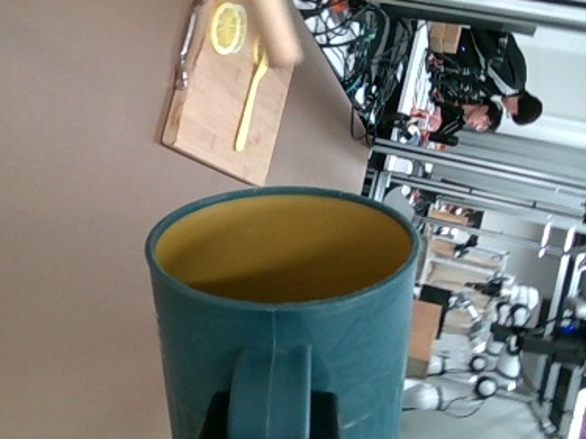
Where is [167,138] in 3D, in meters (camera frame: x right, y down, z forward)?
(-0.136, -0.089, 0.661)

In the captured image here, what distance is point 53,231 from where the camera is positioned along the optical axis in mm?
524

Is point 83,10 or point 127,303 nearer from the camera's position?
point 83,10

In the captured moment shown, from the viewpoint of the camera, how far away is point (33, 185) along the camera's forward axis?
1.597ft

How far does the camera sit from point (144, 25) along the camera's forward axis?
580 mm

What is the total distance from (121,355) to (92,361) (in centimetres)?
5.8

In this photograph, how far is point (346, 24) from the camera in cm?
120.8

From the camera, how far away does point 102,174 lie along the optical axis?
572mm

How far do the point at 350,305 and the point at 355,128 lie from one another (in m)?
1.518

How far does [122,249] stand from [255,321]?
0.527 metres

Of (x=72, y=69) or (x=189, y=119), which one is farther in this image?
(x=189, y=119)

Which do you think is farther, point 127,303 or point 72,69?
point 127,303

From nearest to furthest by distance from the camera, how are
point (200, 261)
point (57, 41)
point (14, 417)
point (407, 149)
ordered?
point (200, 261), point (57, 41), point (14, 417), point (407, 149)

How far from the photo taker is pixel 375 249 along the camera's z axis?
19.5 centimetres

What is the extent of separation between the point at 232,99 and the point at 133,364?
13.62 inches

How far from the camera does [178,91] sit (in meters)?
0.658

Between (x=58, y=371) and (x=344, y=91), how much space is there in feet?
3.324

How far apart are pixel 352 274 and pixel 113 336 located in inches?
20.42

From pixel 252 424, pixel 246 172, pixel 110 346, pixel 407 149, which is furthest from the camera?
pixel 407 149

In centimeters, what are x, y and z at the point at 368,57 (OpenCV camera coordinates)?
(18.4, -39.7, 146.1)

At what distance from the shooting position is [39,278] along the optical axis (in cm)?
52.4

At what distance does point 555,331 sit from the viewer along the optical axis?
1.196 metres

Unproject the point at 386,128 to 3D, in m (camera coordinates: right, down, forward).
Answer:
(0.354, -0.342, 2.261)
